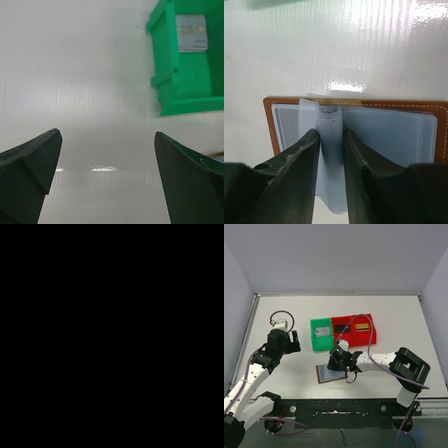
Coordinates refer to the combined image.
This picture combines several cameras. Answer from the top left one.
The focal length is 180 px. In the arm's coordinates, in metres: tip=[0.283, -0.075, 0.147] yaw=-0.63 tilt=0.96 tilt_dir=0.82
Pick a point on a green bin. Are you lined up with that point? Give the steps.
Green bin: pixel (190, 33)
Spot straight below the gripper: (96, 129)
Gap right in the image ≈ 0.160 m
Gap up in the image ≈ 0.165 m
Image right, in the arm's axes = (cos(yaw), sin(yaw)) = (cos(-0.63), sin(-0.63)) = (0.808, -0.589)
Image up, in the arm's axes = (-sin(yaw), cos(yaw)) = (0.589, 0.808)
Move = gap right * image right + gap up * image up = 0.160 * (0.808, -0.589) + 0.165 * (0.589, 0.808) = (0.226, 0.039) m
New position = tip + move = (0.283, -0.075) + (0.226, 0.039) = (0.509, -0.036) m
Length of the move = sqrt(0.226^2 + 0.039^2) = 0.229 m
Lined up (within 0.02 m)? 0.229 >= 0.02, so no
